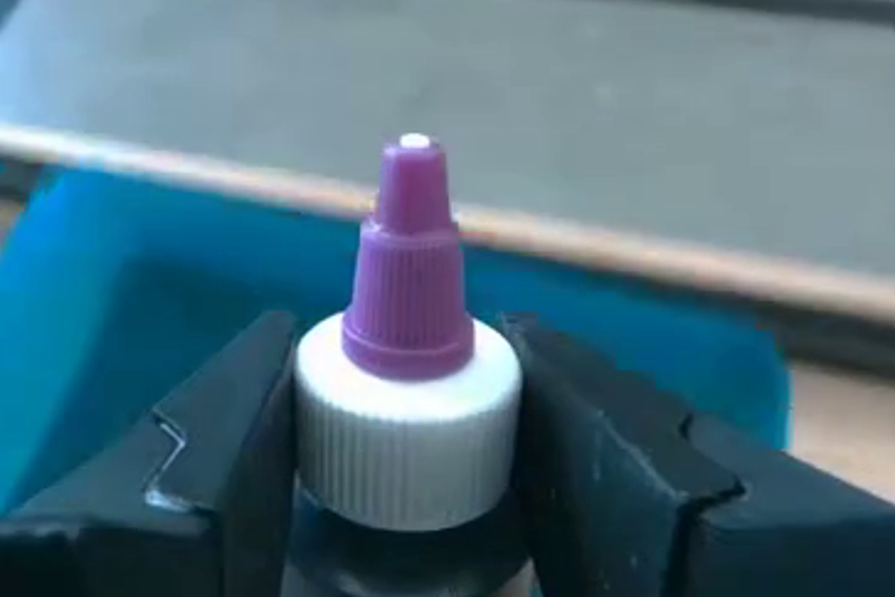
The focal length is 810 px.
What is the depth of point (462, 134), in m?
1.404
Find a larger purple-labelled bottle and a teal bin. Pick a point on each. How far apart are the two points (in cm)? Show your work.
Larger purple-labelled bottle: pixel (408, 568), depth: about 8.8 cm
Teal bin: pixel (139, 267), depth: about 33.8 cm
Offset across the image: about 9.3 cm
Depth offset = 33.8 - 8.8 = 25.0 cm
Straight-line distance = sqrt(offset across the image^2 + depth offset^2) = sqrt(9.3^2 + 25.0^2) = 26.7 cm
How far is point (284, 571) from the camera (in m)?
0.092
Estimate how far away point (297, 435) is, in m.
0.091
